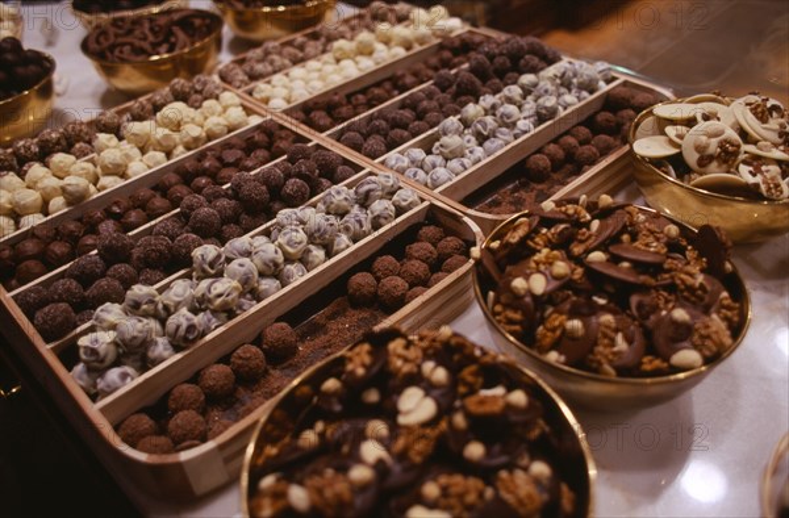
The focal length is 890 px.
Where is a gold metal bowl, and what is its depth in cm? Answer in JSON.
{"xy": [597, 383], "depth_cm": 59.7}
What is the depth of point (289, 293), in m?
0.756
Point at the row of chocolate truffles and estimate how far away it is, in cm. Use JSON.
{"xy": [230, 282], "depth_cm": 72.8}
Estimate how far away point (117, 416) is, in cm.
67.2
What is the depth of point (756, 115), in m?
0.801
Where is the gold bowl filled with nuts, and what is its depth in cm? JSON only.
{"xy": [612, 300], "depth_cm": 65.0}
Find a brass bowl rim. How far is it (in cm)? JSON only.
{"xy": [616, 377], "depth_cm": 59.6}
